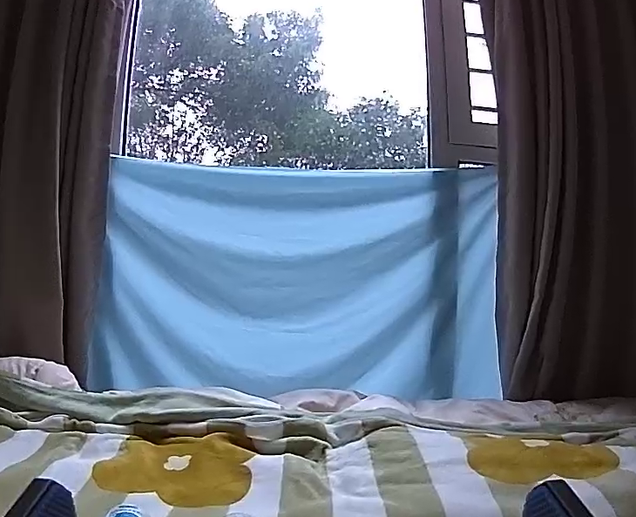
### Is the separation between the surface at 67,130 and the camera under 0.6 m? True or false?
false

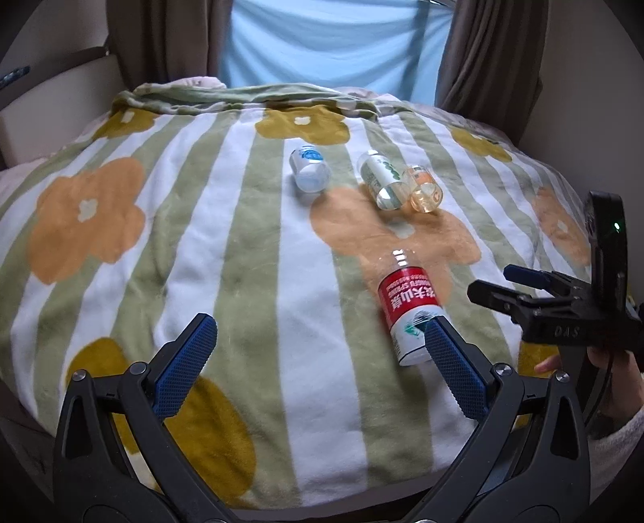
### Is the separation between the surface at 470,242 and the camera under 0.18 m? True or false?
false

